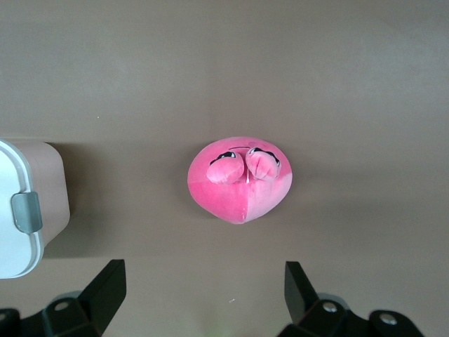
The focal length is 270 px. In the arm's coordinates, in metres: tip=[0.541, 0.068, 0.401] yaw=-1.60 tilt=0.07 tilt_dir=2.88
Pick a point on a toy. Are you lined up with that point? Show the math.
Toy: at (239, 177)
Going straight down, the gripper lands at: (219, 182)
Offset right in the picture ≈ 0.029 m
Offset up in the picture ≈ 0.005 m
Picture right, in the arm's axes = (cos(yaw), sin(yaw)) = (cos(-1.60), sin(-1.60)) = (-0.029, -1.000)
Picture up, in the arm's axes = (-sin(yaw), cos(yaw)) = (1.000, -0.029)
Move = offset right × picture right + offset up × picture up = 0.029 × (-0.029, -1.000) + 0.005 × (1.000, -0.029) = (0.004, -0.029) m
New position = tip + move = (0.541, 0.068) + (0.004, -0.029) = (0.545, 0.039) m
Distance to move = √(0.004² + (-0.029)²) = 0.029 m
Lined up (within 0.02 m)? 0.029 ≥ 0.02, so no
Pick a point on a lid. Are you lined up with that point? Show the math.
Lid: at (21, 217)
Going straight down, the gripper lands at: (219, 182)
Offset right in the picture ≈ -0.306 m
Offset up in the picture ≈ -0.057 m
Picture right, in the arm's axes = (cos(yaw), sin(yaw)) = (cos(-1.60), sin(-1.60)) = (-0.029, -1.000)
Picture up, in the arm's axes = (-sin(yaw), cos(yaw)) = (1.000, -0.029)
Move = offset right × picture right + offset up × picture up = -0.306 × (-0.029, -1.000) + (-0.057) × (1.000, -0.029) = (-0.048, 0.308) m
New position = tip + move = (0.541, 0.068) + (-0.048, 0.308) = (0.493, 0.376) m
Distance to move = √((-0.048)² + 0.308²) = 0.312 m
Lined up (within 0.02 m)? 0.312 ≥ 0.02, so no
